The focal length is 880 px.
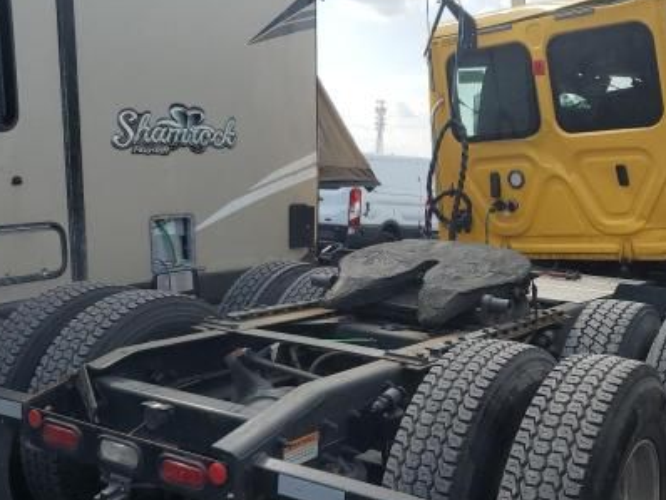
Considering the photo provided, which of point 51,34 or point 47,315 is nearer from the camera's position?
point 47,315

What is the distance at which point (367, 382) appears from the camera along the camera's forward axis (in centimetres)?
300

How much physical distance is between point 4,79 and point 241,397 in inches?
97.5

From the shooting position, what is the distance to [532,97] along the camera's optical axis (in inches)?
231

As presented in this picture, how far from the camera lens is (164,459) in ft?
8.57

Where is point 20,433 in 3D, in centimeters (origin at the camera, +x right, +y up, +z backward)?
(-106, -63, -307)

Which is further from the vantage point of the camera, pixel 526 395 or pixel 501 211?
pixel 501 211

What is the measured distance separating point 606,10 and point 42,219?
140 inches

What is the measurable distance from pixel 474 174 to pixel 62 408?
3.80m

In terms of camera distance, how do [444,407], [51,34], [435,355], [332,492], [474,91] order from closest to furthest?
[332,492] → [444,407] → [435,355] → [51,34] → [474,91]

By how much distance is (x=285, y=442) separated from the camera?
2629 mm

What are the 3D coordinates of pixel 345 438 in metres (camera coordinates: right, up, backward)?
(0.04, -0.67, -3.08)

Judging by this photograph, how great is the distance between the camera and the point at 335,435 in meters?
2.94

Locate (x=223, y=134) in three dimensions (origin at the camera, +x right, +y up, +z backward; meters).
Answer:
(-0.75, 0.79, -6.20)

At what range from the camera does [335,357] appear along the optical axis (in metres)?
3.65

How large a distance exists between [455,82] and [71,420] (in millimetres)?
3910

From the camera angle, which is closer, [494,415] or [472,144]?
[494,415]

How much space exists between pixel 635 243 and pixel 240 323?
2993 mm

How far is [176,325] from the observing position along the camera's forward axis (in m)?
3.83

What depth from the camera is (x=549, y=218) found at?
19.7 ft

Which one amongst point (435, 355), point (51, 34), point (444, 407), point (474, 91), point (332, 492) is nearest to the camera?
point (332, 492)

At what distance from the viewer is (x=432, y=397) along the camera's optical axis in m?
2.79

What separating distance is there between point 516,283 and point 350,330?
80cm
